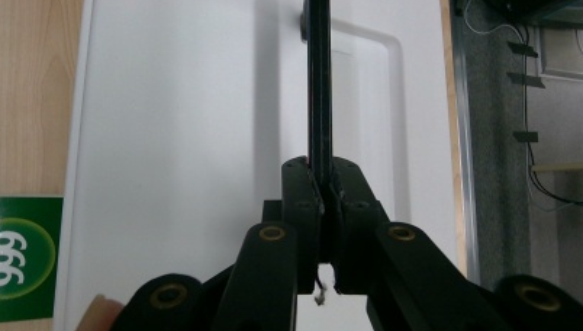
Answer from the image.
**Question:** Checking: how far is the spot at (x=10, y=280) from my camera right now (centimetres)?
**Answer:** That's 21 cm.

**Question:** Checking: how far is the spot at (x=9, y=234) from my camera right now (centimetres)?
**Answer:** That's 21 cm.

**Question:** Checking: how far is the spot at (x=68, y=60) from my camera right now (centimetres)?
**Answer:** That's 30 cm.

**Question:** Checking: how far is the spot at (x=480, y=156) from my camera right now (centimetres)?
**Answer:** That's 126 cm.

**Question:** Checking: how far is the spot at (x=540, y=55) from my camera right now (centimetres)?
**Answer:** That's 140 cm.

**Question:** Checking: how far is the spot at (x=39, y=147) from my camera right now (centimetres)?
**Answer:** That's 29 cm.

